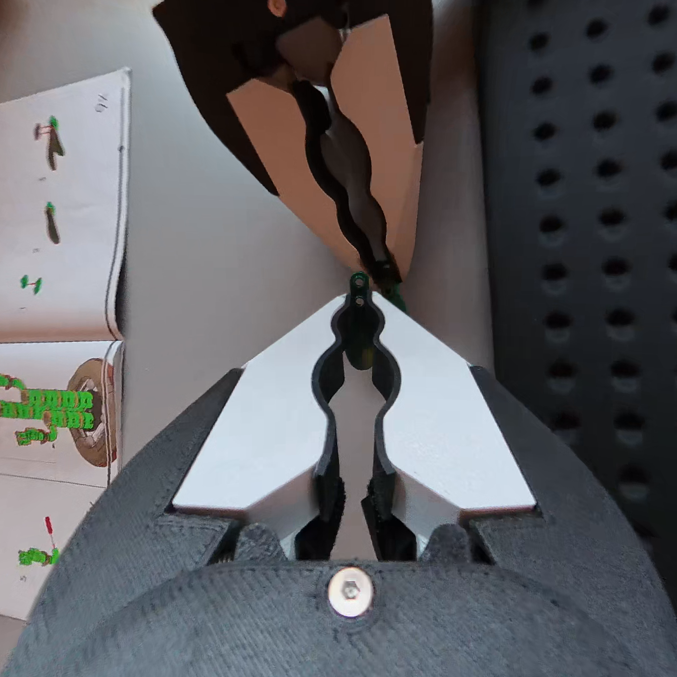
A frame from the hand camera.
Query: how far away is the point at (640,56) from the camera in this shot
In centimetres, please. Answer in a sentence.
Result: The camera is separated from the point at (640,56) by 14.9 cm.
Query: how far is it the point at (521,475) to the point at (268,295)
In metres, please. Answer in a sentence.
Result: In the real scene, the point at (521,475) and the point at (268,295) are separated by 0.186 m, point to point.
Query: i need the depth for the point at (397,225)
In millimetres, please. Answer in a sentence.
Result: The camera sees the point at (397,225) at a depth of 158 mm.
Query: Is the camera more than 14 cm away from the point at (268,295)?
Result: yes
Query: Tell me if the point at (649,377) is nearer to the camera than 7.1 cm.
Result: no
